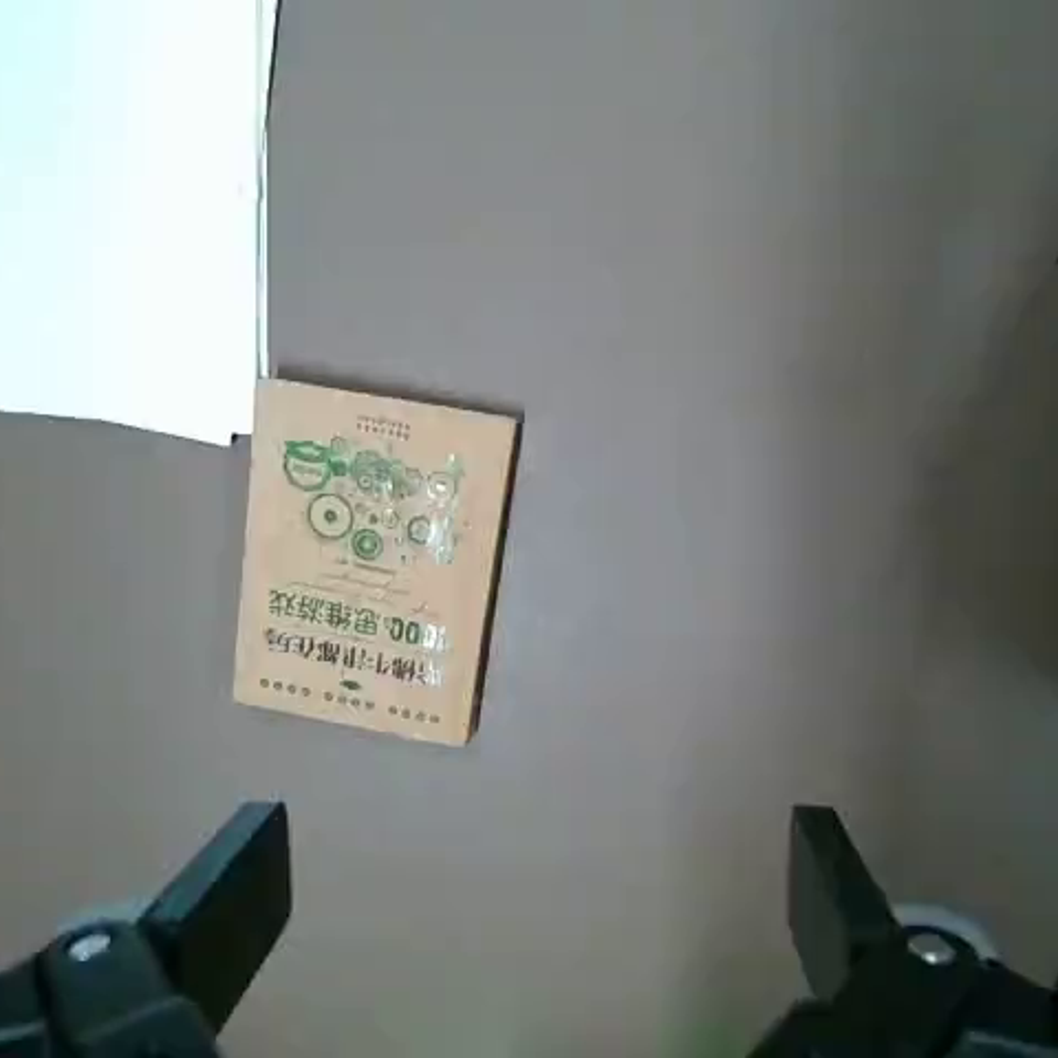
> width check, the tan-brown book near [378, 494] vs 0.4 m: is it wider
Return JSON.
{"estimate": false}
